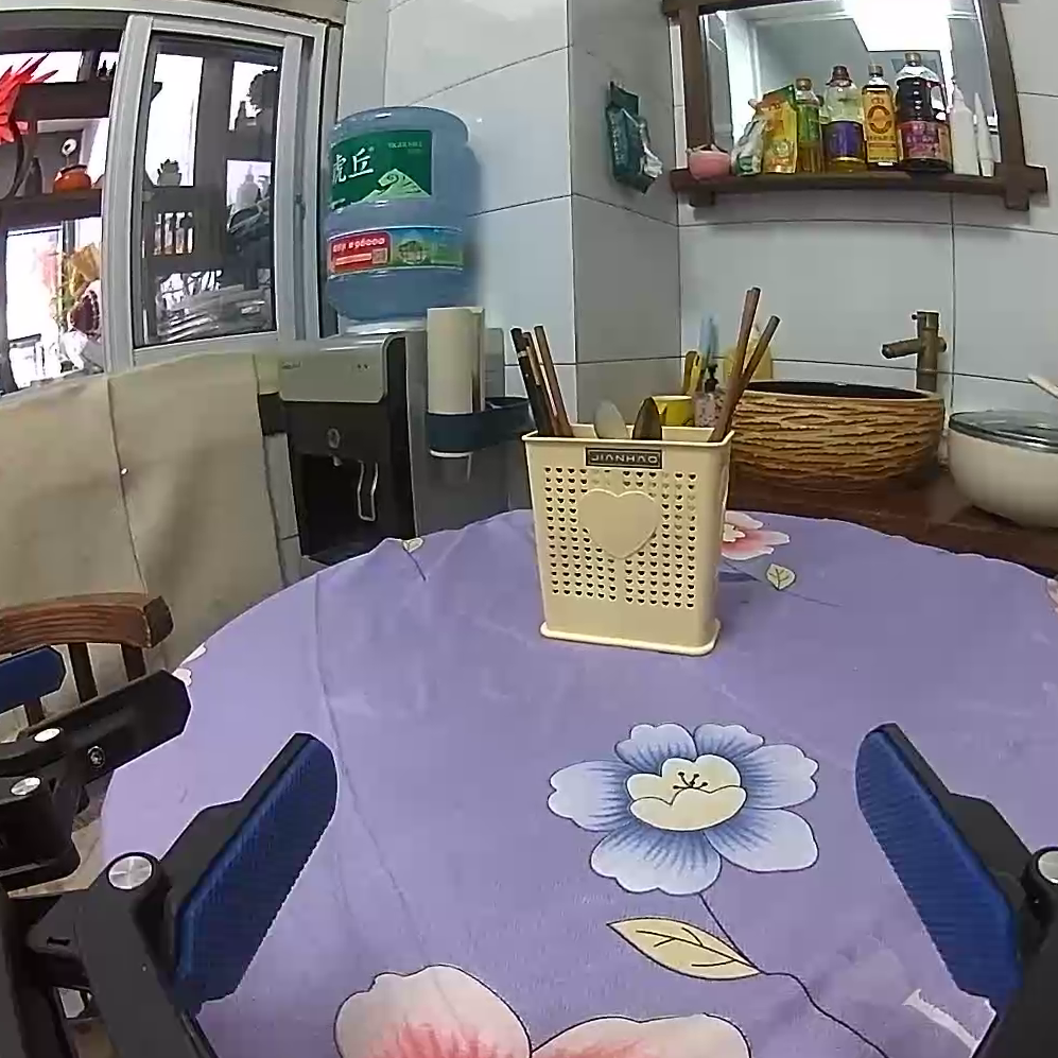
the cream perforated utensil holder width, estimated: 134mm
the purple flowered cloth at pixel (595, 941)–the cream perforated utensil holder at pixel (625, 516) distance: 284mm
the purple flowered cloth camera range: 227mm
